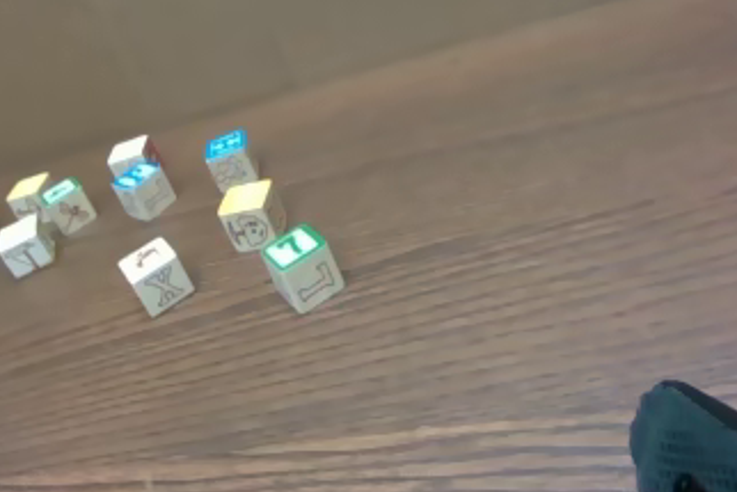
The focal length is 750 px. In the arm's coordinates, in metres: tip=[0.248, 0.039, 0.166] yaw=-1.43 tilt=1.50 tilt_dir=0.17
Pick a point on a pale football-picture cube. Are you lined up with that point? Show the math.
Pale football-picture cube: at (154, 271)
Where the gripper would land if it went straight down: below the image
Offset right in the image ≈ -0.141 m
Offset up in the image ≈ 0.275 m
Image right, in the arm's axes = (cos(yaw), sin(yaw)) = (cos(-1.43), sin(-1.43)) = (0.140, -0.990)
Image up, in the arm's axes = (-sin(yaw), cos(yaw)) = (0.990, 0.140)
Move = offset right · image right + offset up · image up = -0.141 · (0.140, -0.990) + 0.275 · (0.990, 0.140) = (0.253, 0.178) m
Target = tip + move = (0.248, 0.039) + (0.253, 0.178) = (0.501, 0.217) m
Length of the move = √(0.253² + 0.178²) = 0.309 m
Lined up (within 0.02 m)? 0.309 ≥ 0.02, so no
